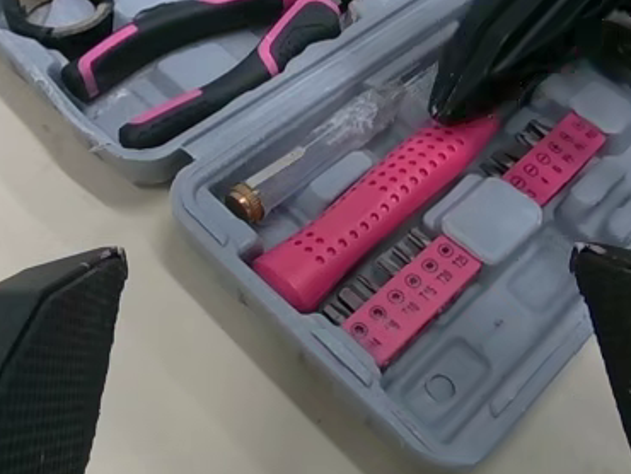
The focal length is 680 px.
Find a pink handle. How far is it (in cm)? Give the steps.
Position in the image: (393, 195)
Opposite edges: (362, 177), (403, 222)
Size in the image = √((403 - 362)² + (222 - 177)²) = 61 px
Actual size ≈ 1.9 cm
Depth = focal length × actual size / size in the image = 680 × 1.9 / 61 = 21.2 cm
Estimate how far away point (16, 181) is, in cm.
22.5
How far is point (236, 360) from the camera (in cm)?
19.3
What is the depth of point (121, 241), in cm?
21.3
